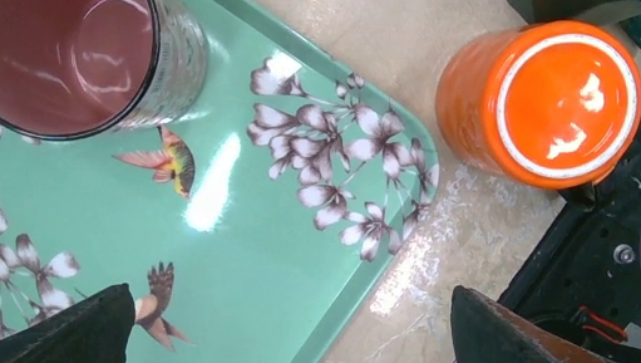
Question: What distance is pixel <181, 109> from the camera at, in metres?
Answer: I'd say 0.318 m.

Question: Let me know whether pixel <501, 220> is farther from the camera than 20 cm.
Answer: Yes

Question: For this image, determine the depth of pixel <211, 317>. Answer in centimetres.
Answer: Close to 35.9 cm.

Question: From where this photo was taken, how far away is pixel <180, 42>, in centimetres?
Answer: That's 25.5 cm.

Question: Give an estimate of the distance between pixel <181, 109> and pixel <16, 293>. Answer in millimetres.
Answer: That's roughly 171 mm.

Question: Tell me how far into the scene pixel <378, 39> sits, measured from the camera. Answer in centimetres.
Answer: I'd estimate 33.8 cm.

